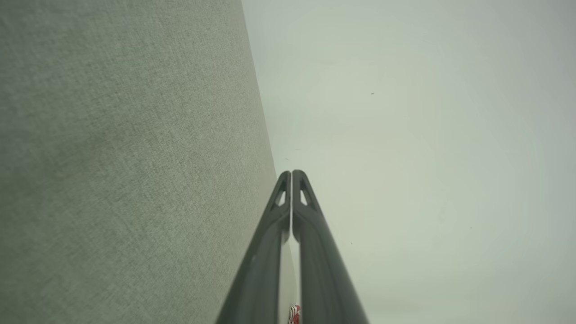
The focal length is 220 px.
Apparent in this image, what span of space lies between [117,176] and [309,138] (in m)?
0.437

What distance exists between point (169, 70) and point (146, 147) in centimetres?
8.3

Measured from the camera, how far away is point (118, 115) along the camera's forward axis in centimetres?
14.8

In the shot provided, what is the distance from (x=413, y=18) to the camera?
0.410 metres

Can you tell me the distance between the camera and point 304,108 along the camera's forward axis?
513 mm

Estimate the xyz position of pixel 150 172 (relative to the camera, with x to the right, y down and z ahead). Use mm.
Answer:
(-110, 1, 172)

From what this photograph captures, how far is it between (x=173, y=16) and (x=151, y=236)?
0.696ft

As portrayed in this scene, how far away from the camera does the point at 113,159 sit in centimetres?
14.4

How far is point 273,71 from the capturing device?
48.7cm

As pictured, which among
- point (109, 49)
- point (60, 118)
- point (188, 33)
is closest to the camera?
point (60, 118)

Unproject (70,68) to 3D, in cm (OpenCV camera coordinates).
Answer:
(-12.7, -6.1, 12.0)

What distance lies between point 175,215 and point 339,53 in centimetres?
44.2

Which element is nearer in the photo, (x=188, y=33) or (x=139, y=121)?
(x=139, y=121)

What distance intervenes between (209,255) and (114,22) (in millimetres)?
227

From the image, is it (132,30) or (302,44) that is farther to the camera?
(302,44)

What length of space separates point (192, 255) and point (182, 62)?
7.74 inches

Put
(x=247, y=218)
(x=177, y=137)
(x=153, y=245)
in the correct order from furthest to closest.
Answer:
(x=247, y=218), (x=177, y=137), (x=153, y=245)

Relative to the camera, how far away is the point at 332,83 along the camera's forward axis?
1.586 ft

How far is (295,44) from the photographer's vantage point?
462mm

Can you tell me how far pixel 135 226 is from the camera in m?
0.157

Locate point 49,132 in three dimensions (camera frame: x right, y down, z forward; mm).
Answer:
(-128, -21, 109)

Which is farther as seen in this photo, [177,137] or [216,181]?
[216,181]

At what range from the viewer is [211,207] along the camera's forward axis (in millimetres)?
253
